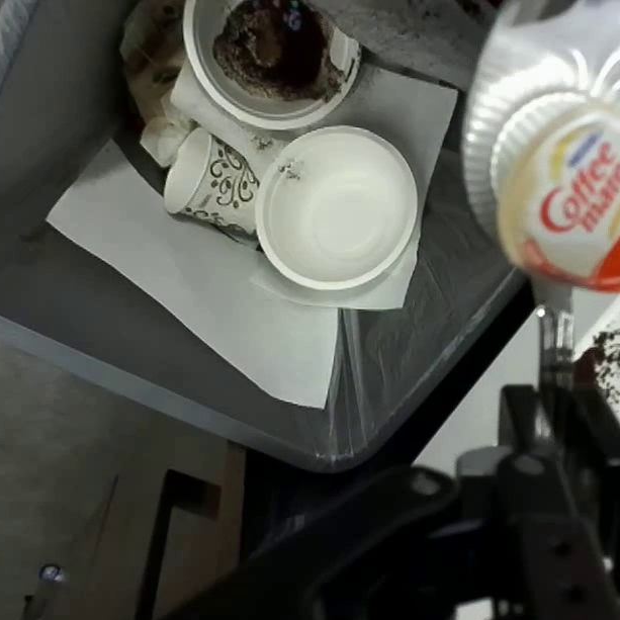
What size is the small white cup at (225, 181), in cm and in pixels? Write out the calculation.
Actual size ~ 8.6 cm
Edges: (172, 166), (257, 191)
Apparent size = sqrt((257 - 172)**2 + (191 - 166)**2) = 89 px
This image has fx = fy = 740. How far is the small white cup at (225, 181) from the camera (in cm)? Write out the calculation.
Distance from the camera = focal length * actual size / apparent size = 740 * 8.6 / 89 = 71.5 cm
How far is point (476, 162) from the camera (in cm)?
14.9
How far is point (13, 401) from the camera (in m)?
1.20
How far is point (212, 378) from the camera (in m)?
0.64
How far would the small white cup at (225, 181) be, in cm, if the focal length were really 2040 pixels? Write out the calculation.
Distance from the camera = focal length * actual size / apparent size = 2040 * 8.6 / 89 = 197.1 cm
